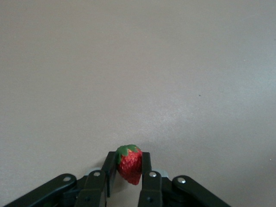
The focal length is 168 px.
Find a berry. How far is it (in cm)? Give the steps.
Pixel: (129, 163)
Opposite edges: (129, 144), (129, 182)
Span in the image = 182 - 144 = 38 px
Actual span ≈ 3.3 cm
Distance = focal length × actual span / span in the image = 168 × 3.3 / 38 = 14.6 cm
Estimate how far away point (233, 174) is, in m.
0.215
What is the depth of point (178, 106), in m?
0.231
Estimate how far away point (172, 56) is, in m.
0.260
